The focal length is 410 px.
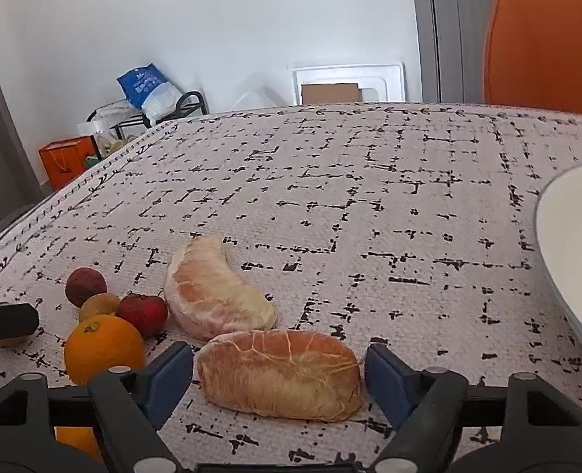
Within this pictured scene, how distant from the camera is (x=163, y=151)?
0.441 metres

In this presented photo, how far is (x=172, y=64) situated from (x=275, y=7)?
60.8 centimetres

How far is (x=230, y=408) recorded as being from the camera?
155 millimetres

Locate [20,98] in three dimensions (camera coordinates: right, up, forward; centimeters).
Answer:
(-176.2, 93.1, 216.9)

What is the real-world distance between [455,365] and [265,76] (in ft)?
5.808

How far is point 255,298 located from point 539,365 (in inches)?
5.37

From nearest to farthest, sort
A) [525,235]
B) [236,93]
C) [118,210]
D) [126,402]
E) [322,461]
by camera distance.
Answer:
[126,402]
[322,461]
[525,235]
[118,210]
[236,93]

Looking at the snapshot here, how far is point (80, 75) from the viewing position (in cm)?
201.7

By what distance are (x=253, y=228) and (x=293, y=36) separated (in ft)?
5.168

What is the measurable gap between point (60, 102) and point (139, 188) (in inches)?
92.39

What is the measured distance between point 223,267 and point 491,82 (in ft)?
1.731

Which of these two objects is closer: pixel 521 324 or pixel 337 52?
pixel 521 324

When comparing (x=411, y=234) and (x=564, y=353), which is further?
(x=411, y=234)

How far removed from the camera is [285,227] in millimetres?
258

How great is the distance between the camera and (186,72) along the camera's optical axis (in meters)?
1.851

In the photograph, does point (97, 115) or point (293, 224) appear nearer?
point (293, 224)

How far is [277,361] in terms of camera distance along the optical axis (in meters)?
0.147

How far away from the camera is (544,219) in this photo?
0.169m

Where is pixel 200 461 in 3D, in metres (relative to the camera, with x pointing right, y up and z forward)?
(-0.035, -0.086, 0.139)

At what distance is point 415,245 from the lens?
22.5 cm

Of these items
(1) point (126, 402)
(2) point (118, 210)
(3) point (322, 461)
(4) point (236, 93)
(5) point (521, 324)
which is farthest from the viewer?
(4) point (236, 93)

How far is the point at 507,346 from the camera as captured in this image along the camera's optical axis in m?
0.158

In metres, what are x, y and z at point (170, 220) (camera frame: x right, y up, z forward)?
(-0.087, 0.012, 0.290)
